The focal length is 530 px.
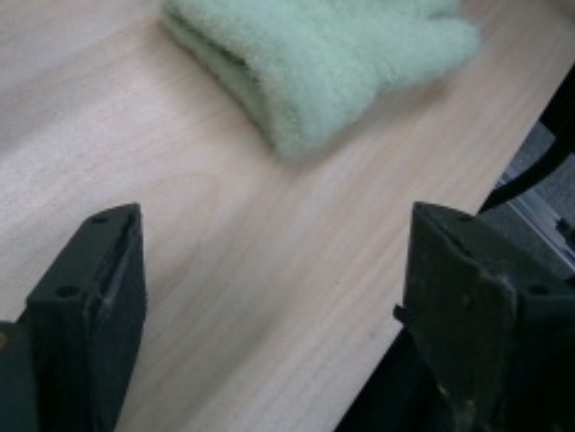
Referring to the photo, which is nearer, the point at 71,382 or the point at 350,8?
the point at 71,382

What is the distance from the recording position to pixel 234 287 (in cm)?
12.6

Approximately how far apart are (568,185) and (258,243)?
4.521 feet

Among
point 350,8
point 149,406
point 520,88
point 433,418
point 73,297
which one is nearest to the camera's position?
point 73,297

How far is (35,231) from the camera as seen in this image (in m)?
0.108

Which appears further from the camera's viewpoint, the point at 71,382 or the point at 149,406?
the point at 149,406

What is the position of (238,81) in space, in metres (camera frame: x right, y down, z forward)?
(-0.014, -0.037, 0.145)

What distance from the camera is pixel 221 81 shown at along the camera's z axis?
0.147 metres

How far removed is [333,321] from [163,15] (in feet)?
0.310

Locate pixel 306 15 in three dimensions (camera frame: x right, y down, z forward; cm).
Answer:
(0.5, -5.7, 14.9)

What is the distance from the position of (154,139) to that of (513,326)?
0.093 meters

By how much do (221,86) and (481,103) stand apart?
0.106m

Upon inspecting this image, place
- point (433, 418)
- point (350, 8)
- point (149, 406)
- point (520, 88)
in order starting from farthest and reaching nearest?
point (433, 418) → point (520, 88) → point (350, 8) → point (149, 406)

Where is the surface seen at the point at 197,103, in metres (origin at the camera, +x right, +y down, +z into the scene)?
(-0.025, -0.031, 0.141)

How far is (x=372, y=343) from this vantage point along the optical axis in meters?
0.139

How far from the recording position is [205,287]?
0.123 meters

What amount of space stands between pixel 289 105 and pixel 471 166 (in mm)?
79

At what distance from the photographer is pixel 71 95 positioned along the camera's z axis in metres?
0.124

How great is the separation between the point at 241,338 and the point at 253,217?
0.031 m

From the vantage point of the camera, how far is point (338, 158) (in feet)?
0.518

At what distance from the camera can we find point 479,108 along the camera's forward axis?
0.657 ft

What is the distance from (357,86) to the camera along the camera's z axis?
0.495 feet

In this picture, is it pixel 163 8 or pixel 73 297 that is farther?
pixel 163 8
